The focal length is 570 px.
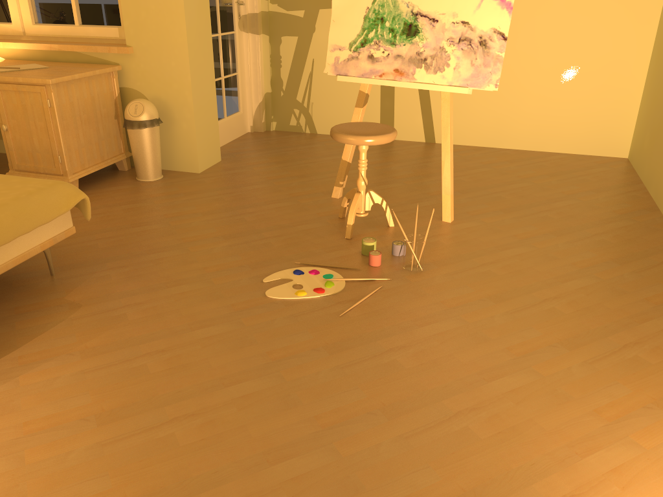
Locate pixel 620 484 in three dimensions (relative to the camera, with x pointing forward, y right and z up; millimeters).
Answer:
(1557, 784, -640)

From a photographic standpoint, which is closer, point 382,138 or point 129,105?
point 382,138

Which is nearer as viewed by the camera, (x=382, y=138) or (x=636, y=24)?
(x=382, y=138)

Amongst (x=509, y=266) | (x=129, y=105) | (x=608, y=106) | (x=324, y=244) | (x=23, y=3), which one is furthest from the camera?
(x=608, y=106)

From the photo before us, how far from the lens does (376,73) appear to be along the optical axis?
327 centimetres

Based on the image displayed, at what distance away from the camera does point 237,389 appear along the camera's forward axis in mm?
1908

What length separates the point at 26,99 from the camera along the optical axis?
11.2 feet

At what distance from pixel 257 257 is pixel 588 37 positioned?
3147 mm

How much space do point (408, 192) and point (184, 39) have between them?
1761mm

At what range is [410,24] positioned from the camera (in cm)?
313

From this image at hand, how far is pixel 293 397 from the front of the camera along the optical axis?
1.88 meters

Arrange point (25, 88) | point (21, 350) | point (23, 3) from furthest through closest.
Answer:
point (23, 3), point (25, 88), point (21, 350)

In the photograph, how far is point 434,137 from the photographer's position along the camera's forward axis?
193 inches

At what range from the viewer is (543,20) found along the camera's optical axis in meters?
4.32

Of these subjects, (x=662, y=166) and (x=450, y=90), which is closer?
(x=450, y=90)

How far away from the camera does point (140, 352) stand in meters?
2.10

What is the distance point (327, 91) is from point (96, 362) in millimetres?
3551

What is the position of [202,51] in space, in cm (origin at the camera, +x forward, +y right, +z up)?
(391, -88, 134)

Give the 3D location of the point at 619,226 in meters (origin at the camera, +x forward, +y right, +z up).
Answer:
(3.24, 1.62, 0.13)

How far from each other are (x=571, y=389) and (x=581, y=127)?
320cm

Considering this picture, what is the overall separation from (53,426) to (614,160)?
4255 mm

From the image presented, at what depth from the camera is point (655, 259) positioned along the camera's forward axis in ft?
9.33

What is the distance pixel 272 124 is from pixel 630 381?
3977mm
